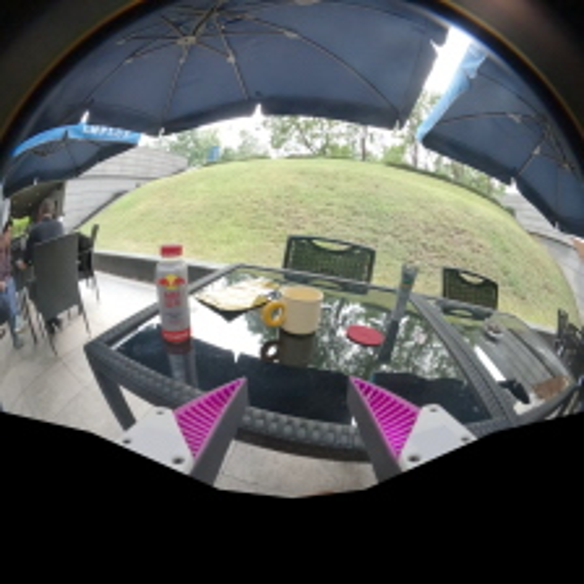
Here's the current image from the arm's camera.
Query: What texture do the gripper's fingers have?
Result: Their bright magenta parts have a ribbed texture of parallel ridges.
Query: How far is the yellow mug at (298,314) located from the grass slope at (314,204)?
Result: approx. 377.8 centimetres
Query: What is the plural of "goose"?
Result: Geese
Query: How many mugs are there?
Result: One
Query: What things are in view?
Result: In view are a glass-topped table, a mug, a bottle, a round red coaster-like disc, chairs, umbrellas, a grassy slope, trees and a gripper.
